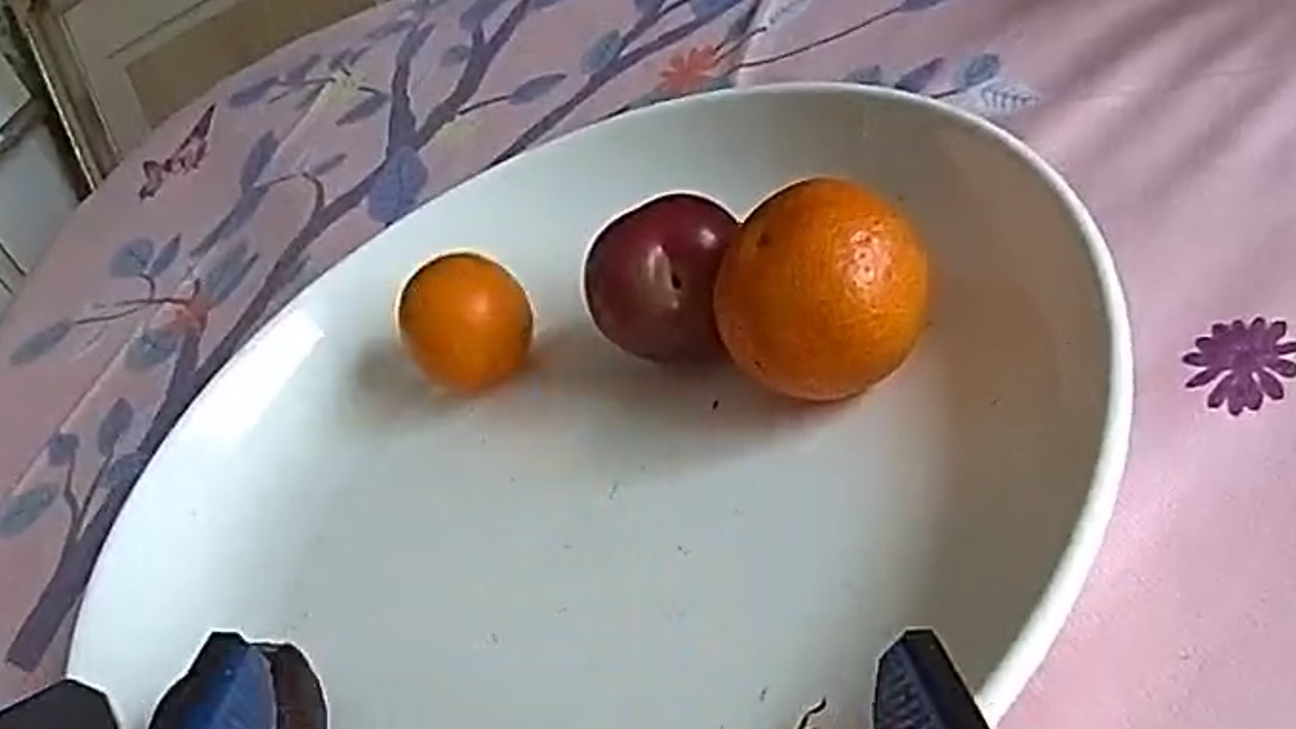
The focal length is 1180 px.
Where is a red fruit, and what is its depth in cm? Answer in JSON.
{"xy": [649, 273], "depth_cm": 26.7}
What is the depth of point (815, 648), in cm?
20.8
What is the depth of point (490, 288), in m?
0.304
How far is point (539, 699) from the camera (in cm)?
23.2
